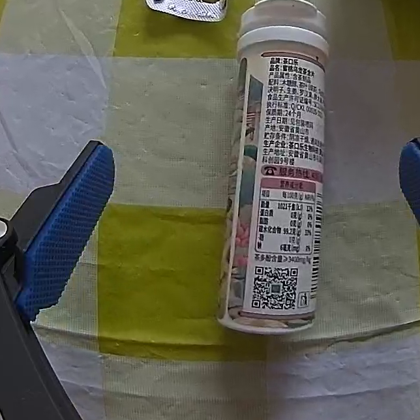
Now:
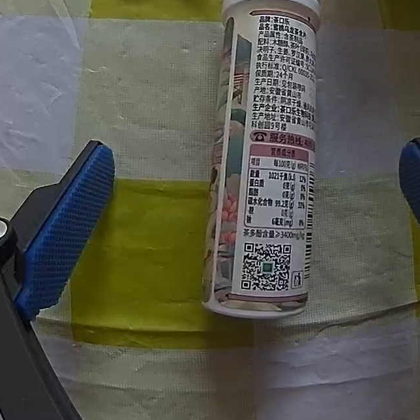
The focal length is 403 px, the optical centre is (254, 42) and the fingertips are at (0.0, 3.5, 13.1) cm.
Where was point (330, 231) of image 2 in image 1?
[340, 253]
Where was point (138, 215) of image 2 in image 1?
[161, 239]
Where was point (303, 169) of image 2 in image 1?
[310, 200]
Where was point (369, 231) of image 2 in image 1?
[377, 253]
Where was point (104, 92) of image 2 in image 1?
[129, 127]
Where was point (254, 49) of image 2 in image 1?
[265, 89]
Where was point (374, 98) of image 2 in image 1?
[382, 128]
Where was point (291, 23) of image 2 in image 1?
[299, 64]
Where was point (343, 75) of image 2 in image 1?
[352, 108]
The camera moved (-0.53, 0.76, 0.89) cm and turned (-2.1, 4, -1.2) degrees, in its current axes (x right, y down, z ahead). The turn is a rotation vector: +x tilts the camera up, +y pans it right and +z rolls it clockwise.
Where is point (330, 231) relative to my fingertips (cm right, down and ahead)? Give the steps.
Match in image 1: (340, 253)
Lens distortion: too large to triangulate
Depth: about 11.9 cm
Right of the camera: about 2.5 cm
Down from the camera: about 6.1 cm
From the fingertips = (right, down, depth) - fingertips = (2.5, 6.1, 11.9) - (0.0, 3.5, 13.1) = (2.5, 2.6, -1.2) cm
Is that point where the fingertips would close? no
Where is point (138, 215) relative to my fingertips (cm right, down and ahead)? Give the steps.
Match in image 1: (161, 239)
Lens distortion: too large to triangulate
Depth: about 11.2 cm
Right of the camera: about -3.6 cm
Down from the camera: about 5.3 cm
From the fingertips = (right, down, depth) - fingertips = (-3.6, 5.3, 11.2) - (0.0, 3.5, 13.1) = (-3.6, 1.8, -1.9) cm
Is that point where the fingertips would close? maybe
